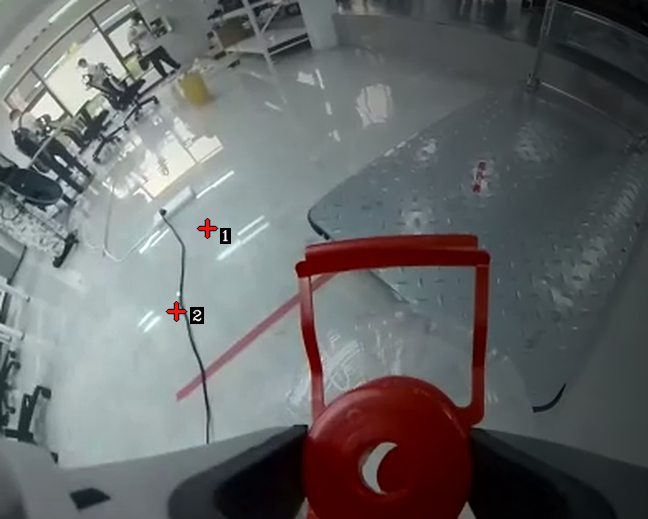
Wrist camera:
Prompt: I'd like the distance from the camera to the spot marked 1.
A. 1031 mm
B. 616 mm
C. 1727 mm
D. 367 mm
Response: A

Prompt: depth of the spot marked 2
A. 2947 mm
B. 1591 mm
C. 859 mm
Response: C

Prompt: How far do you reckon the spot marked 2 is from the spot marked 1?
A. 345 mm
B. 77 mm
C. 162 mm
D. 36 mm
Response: A

